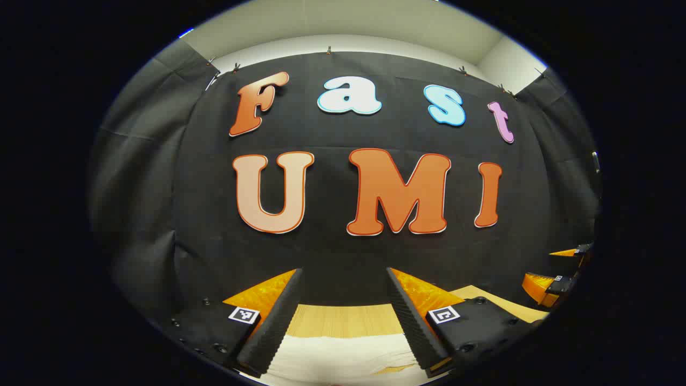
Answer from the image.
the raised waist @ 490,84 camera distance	can't see any raised waist
camera-to-point at 423,121 distance	21.9 in
pale wooden table (x, y)	344,319
distance the point at 291,70 to the point at 392,263	41.6 in
